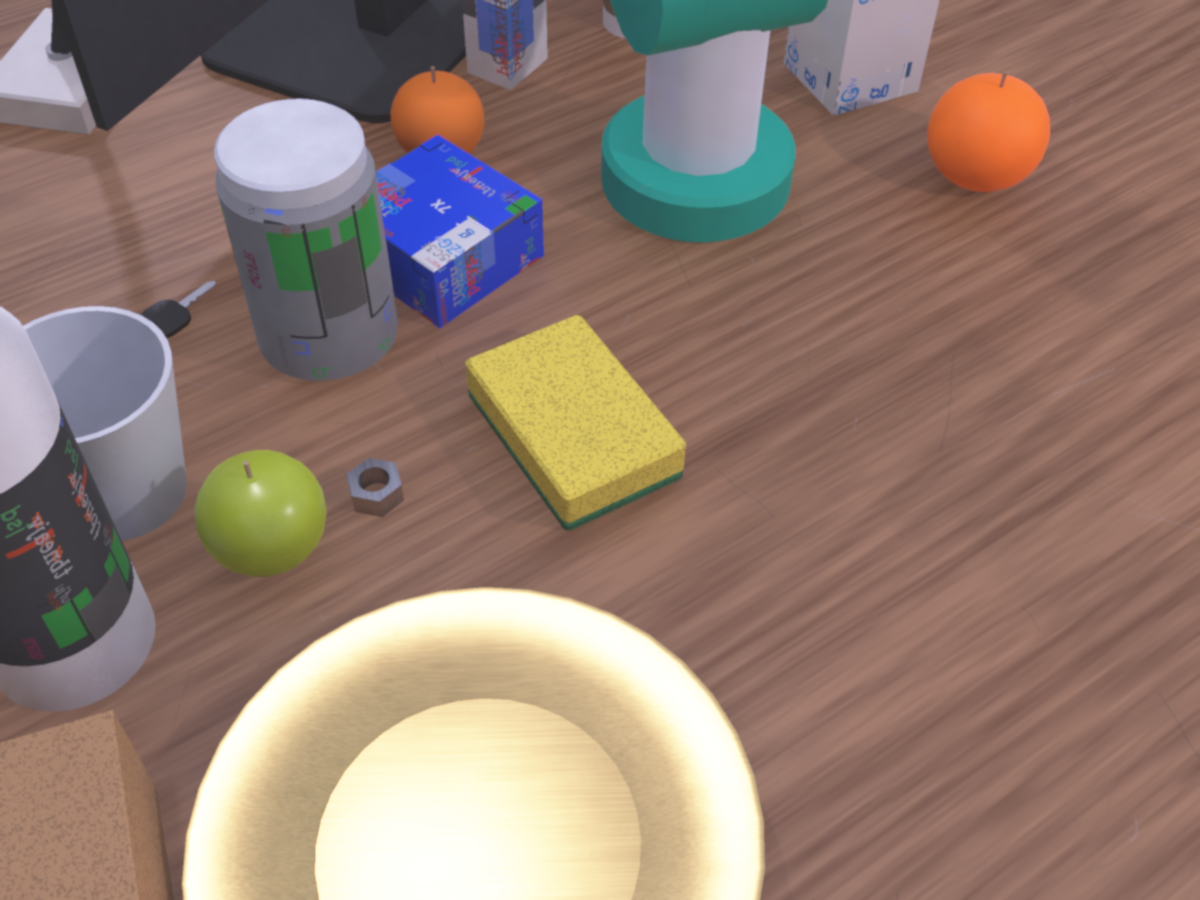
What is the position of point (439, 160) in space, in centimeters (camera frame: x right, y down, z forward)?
(-9.6, -17.3, 78.6)

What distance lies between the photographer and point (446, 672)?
1.980 feet

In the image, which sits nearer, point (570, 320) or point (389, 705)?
point (389, 705)

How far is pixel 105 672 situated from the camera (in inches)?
23.31

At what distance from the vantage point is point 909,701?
60.6 cm

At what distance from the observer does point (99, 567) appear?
21.92 inches

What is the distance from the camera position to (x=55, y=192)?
832 mm

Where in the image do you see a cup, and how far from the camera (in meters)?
(104, 391), 0.668 meters

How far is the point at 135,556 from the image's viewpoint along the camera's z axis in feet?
2.144

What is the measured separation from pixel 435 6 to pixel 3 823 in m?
0.667

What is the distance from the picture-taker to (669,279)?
2.584ft

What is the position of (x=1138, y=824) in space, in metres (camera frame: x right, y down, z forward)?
(0.234, 0.163, 0.569)

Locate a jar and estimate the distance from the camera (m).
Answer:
(307, 237), 0.646 m

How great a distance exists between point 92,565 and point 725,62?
431 mm

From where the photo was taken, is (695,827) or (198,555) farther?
(198,555)

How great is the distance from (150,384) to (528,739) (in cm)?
26.3

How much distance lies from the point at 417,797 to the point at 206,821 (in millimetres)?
88

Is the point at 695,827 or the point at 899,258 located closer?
the point at 695,827

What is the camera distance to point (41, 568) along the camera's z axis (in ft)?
1.726
